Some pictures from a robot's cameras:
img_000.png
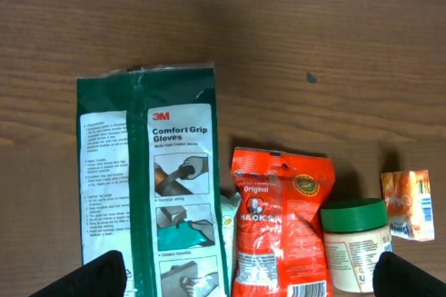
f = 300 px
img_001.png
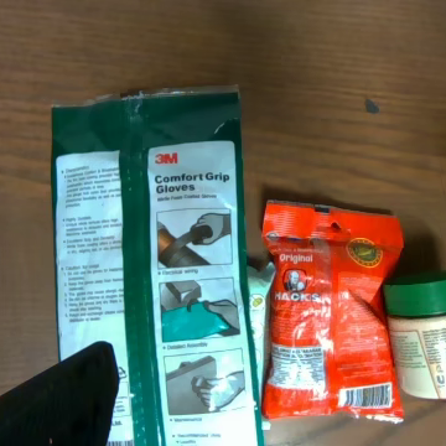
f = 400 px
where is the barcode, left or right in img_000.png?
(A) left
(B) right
B

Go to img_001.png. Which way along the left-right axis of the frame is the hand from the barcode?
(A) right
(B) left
B

